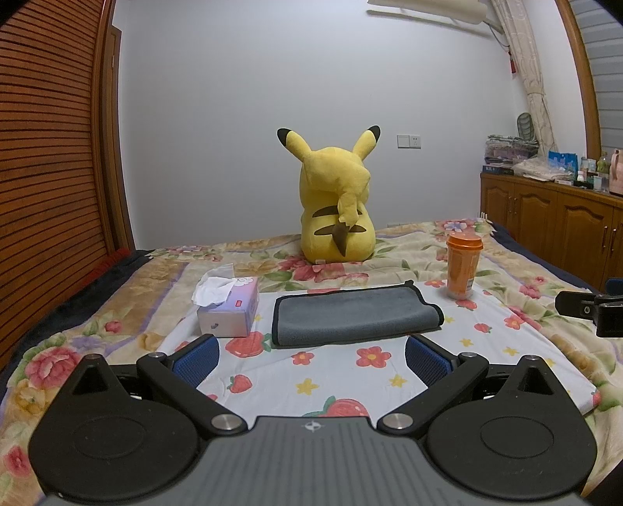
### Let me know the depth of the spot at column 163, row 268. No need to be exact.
33 in

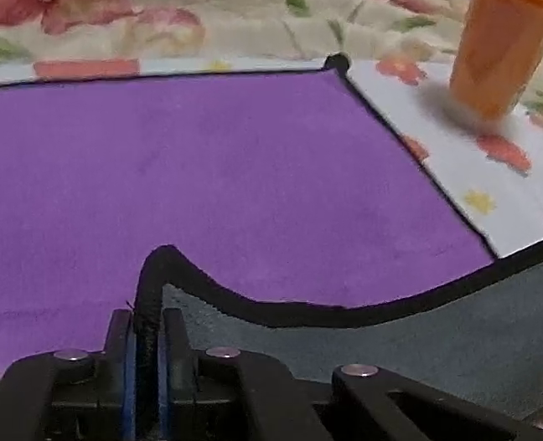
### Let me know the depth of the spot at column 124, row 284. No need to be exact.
11 in

